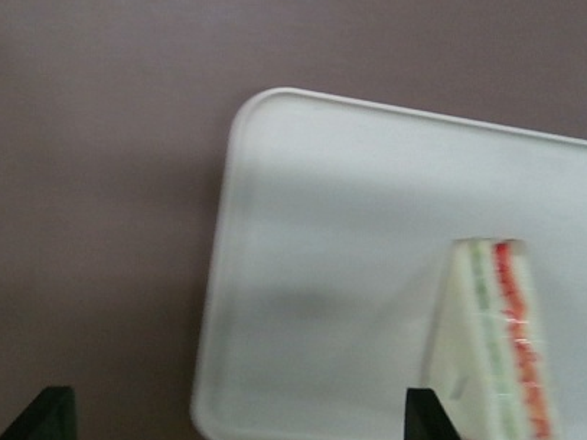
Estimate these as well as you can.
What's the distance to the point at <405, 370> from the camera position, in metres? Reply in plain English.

The estimated depth of the point at <405, 370> from the camera is 0.423 metres.

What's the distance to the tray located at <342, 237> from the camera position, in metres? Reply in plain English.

The estimated depth of the tray located at <342, 237> from the camera is 0.392 metres.

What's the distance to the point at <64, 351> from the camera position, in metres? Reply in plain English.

The estimated depth of the point at <64, 351> from the camera is 0.397 metres.

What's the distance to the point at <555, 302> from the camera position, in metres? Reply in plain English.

The estimated depth of the point at <555, 302> from the camera is 0.421 metres.

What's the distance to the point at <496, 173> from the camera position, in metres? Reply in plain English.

The estimated depth of the point at <496, 173> from the camera is 0.391 metres.

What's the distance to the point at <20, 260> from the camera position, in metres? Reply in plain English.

The estimated depth of the point at <20, 260> from the camera is 0.377 metres.

